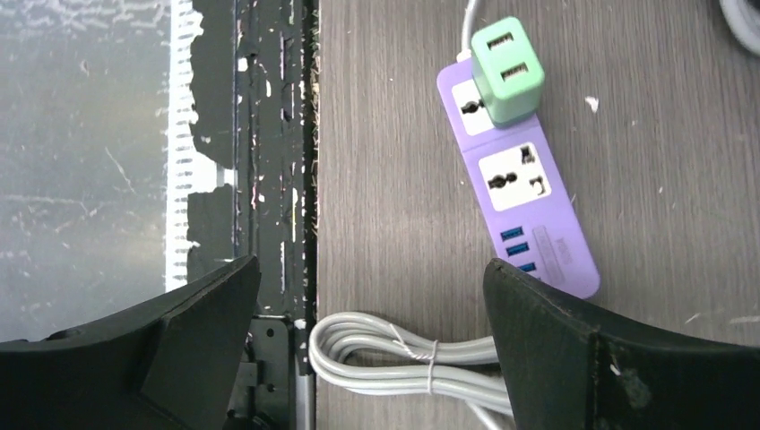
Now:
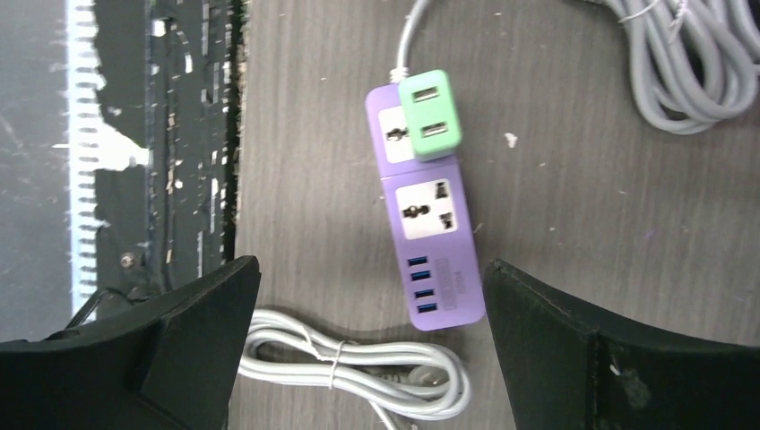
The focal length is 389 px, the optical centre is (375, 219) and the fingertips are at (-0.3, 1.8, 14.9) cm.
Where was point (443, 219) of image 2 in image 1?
[533, 185]
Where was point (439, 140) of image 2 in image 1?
[521, 81]
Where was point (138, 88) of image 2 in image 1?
[226, 116]
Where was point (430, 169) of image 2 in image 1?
[512, 135]
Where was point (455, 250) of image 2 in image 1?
[552, 216]
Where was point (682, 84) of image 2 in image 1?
out of view
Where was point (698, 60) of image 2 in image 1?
out of view
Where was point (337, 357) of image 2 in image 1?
[433, 357]
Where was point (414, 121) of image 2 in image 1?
[491, 69]
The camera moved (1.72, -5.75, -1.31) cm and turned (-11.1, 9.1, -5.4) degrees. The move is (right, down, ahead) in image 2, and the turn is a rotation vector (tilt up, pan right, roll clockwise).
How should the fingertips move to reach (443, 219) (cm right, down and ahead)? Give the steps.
Match in image 1: (533, 185)
Lens distortion: small
Corrected for the turn = (533, 185) rotated by (11.1, -9.1, 5.4) degrees = (474, 123)
Parallax in y = 123 - 219 = -96 px
Pixels from centre = 123 - 219 = -96 px
Depth = (focal length · move down - pixels from centre · move ahead) / parallax = (389 · (-5.75) - (-96) · (-1.31)) / (-96) = (-2236.75 - 125.76) / (-96) = -2362.51 / (-96) = 24.6 cm
Right of the camera = (x - centre x) · depth / focal length = (443 - 375) · 24.6 / 389 = 4.3 cm
Down from the camera = (y - centre y) · depth / focal length = (219 - 219) · 24.6 / 389 = 0.0 cm
From the fingertips = (right, down, depth) - fingertips = (4.3, 0.0, 24.6) - (-0.3, 1.8, 14.9) = (4.6, -1.8, 9.7) cm
If I closed now, would that point be between the fingertips? no
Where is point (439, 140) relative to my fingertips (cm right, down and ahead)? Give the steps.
Match in image 1: (521, 81)
Lens distortion: small
Corrected for the turn = (521, 81) rotated by (11.1, -9.1, 5.4) degrees = (480, 11)
Parallax in y = 11 - 140 = -129 px
Pixels from centre = 11 - 219 = -208 px
Depth = (focal length · move down - pixels from centre · move ahead) / parallax = (389 · (-5.75) - (-208) · (-1.31)) / (-129) = (-2236.75 - 272.48) / (-129) = -2509.23 / (-129) = 19.5 cm
Right of the camera = (x - centre x) · depth / focal length = (439 - 375) · 19.5 / 389 = 3.2 cm
Down from the camera = (y - centre y) · depth / focal length = (140 - 219) · 19.5 / 389 = -4.0 cm
From the fingertips = (right, down, depth) - fingertips = (3.2, -4.0, 19.5) - (-0.3, 1.8, 14.9) = (3.5, -5.8, 4.6) cm
If I closed now, would that point be between the fingertips? no
